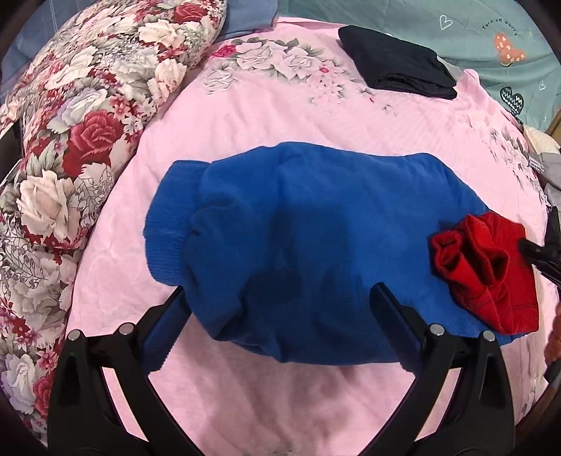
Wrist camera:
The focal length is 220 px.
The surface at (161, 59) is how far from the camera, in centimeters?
Roughly 19.3 cm.
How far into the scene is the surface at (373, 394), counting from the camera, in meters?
It's roughly 0.108 m from the lens.
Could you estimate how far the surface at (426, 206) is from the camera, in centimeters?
About 17.3 cm.
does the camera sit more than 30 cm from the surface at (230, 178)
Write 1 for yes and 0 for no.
0
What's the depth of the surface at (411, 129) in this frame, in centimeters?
Around 24.2 cm.
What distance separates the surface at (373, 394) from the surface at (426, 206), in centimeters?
That's roughly 17.0 cm.
